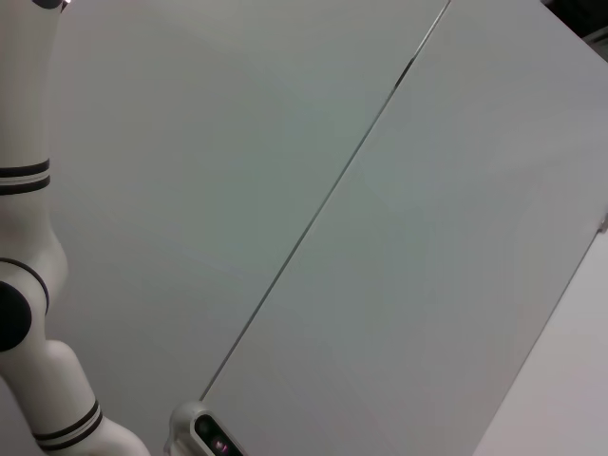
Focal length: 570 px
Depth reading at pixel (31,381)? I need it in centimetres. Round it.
43 centimetres
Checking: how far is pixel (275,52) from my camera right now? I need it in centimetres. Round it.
76 centimetres
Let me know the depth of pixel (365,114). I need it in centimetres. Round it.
80 centimetres
